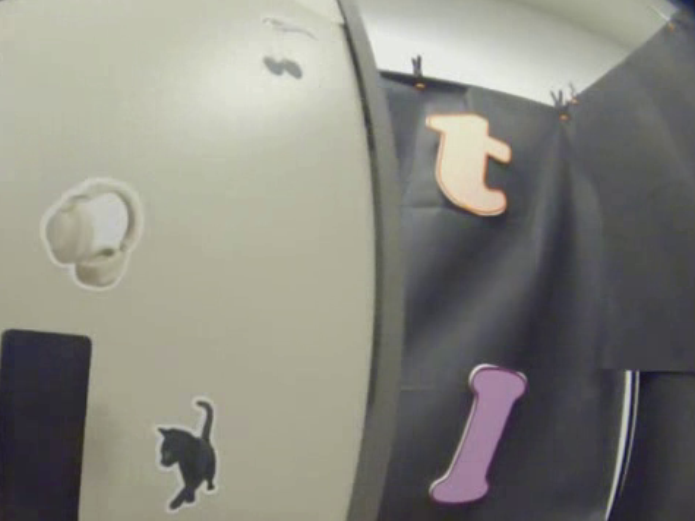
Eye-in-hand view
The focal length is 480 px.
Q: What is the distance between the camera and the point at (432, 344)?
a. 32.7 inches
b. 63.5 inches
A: a
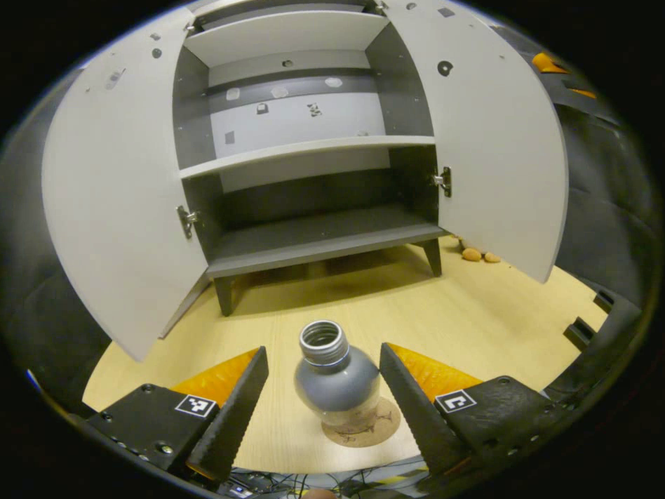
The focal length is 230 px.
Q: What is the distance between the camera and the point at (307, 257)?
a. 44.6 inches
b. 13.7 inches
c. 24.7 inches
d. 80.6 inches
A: b
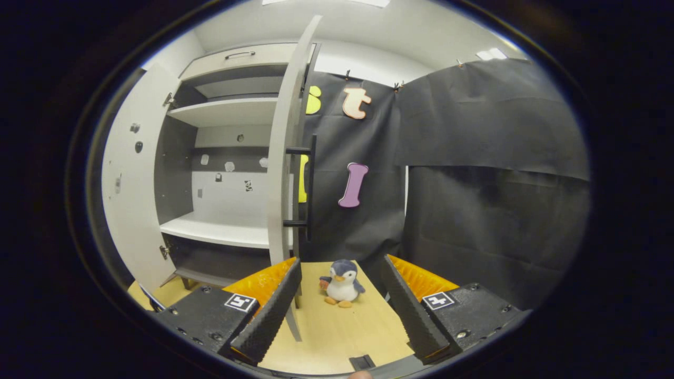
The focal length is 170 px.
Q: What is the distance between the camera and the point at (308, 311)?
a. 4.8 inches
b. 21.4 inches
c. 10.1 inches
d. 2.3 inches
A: b
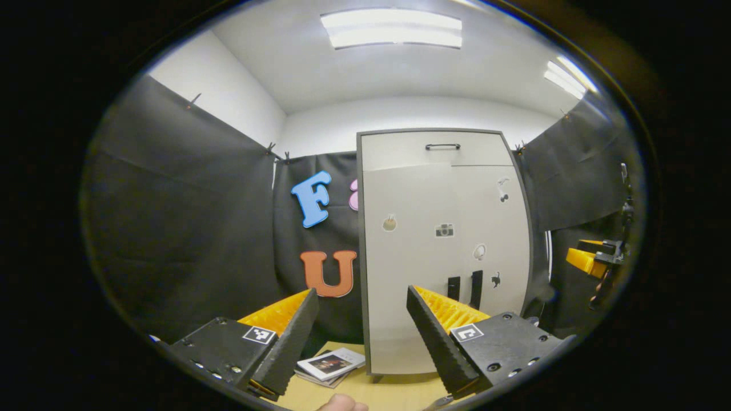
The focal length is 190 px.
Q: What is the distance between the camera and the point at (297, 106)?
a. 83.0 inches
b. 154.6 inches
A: a
